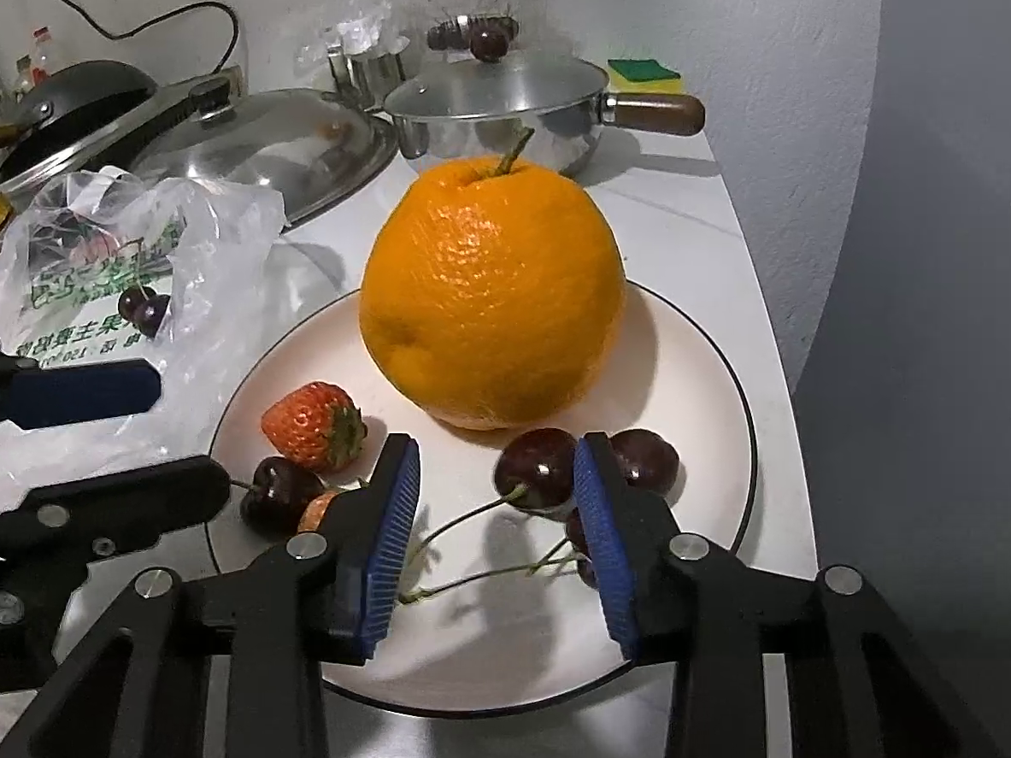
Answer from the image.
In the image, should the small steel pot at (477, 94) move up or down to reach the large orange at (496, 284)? down
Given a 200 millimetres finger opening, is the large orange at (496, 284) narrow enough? yep
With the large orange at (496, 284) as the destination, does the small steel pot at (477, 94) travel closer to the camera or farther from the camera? closer
